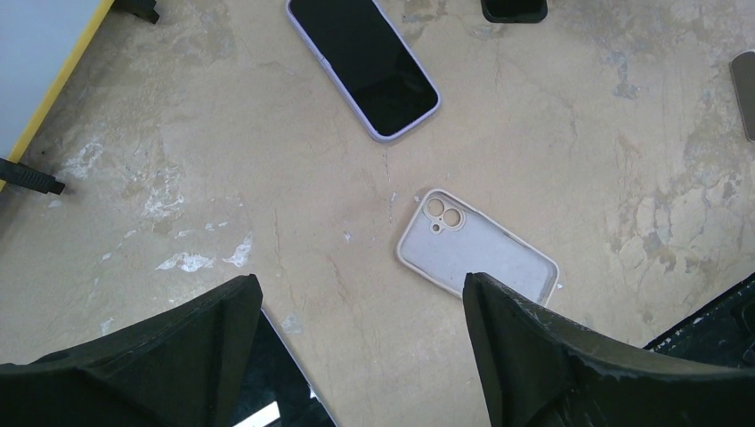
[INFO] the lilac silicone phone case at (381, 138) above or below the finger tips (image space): above
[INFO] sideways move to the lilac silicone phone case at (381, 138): right: 0.6 cm
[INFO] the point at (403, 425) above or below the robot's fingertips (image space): below
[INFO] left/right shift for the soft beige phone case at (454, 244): right: 7.2 cm
